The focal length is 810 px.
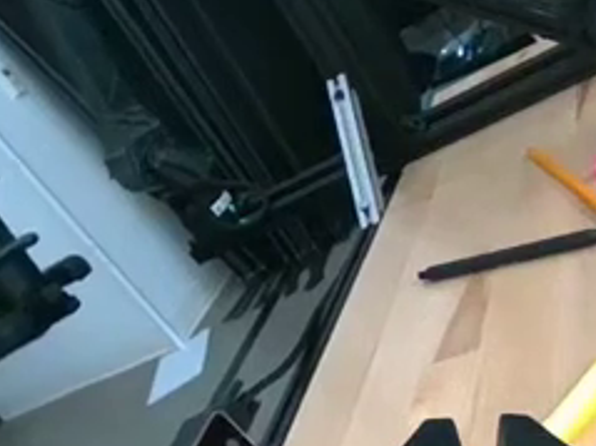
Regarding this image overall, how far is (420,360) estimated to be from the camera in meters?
0.482

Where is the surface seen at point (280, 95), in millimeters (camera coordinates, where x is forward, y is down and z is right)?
(3206, -480, -54)

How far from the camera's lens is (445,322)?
0.503 metres

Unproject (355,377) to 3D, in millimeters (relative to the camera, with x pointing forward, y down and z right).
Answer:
(514, 100, 38)

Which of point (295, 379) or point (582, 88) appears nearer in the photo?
point (295, 379)

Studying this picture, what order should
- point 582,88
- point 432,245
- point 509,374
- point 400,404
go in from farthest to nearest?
point 582,88
point 432,245
point 400,404
point 509,374

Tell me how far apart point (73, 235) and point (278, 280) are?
33.74 inches

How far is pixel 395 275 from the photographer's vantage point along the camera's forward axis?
0.606 meters

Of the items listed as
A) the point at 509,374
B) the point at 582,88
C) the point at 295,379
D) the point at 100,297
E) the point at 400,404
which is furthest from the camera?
the point at 100,297

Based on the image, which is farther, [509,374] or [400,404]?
[400,404]

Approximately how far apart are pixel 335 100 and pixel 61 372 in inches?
128.34

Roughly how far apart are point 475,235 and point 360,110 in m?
0.245

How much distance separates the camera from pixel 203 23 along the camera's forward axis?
308.7cm

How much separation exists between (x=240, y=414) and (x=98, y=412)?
10.552 feet

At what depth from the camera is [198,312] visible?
143.14 inches

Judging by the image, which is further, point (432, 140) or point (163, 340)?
point (163, 340)

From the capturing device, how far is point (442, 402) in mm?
431

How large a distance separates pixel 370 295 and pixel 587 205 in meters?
0.174

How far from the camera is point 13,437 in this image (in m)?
3.894

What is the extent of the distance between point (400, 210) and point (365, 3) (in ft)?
0.666

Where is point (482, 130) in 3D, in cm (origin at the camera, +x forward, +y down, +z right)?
(76.5, -8.7, 17.6)

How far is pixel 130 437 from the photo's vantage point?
3115mm

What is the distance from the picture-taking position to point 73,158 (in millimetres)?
3412
